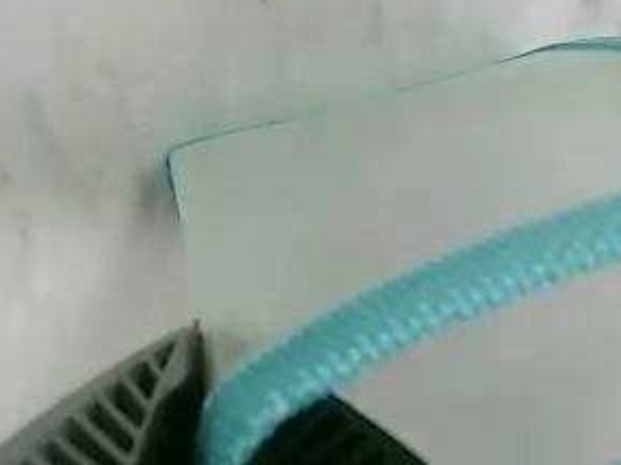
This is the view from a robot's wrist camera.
Q1. Tell me how far into the scene the spot at (115, 152) sits, measured from the camera.
1: 113.6 centimeters
2: 219.5 centimeters
3: 58.8 centimeters
4: 30.4 centimeters
A1. 4

Q2. Tell me how far into the scene the spot at (104, 109) sits, measured from the camera.
1: 60.7 centimeters
2: 30.6 centimeters
A2. 2

Q3. Tell me how far into the scene the spot at (604, 366) sits, measured from the camera.
1: 20.2 centimeters
2: 29.6 centimeters
3: 9.3 centimeters
4: 13.7 centimeters
A3. 2

Q4. Tell me how far into the scene the spot at (461, 29) sits, measured from the camera.
1: 106.9 centimeters
2: 30.6 centimeters
3: 57.2 centimeters
A4. 2

Q5. Tell me how far into the scene the spot at (18, 195) sits, measured from the camera.
1: 30.3 centimeters
2: 16.2 centimeters
A5. 1

Q6. Tell me how far into the scene the spot at (247, 165) sits, measured from the camera.
1: 28.0 centimeters
2: 59.7 centimeters
A6. 1

Q7. Please determine how far apart the spot at (104, 109) and the spot at (247, 165) are.
1: 12.1 centimeters
2: 5.7 centimeters
3: 1.3 centimeters
4: 2.7 centimeters
A7. 2

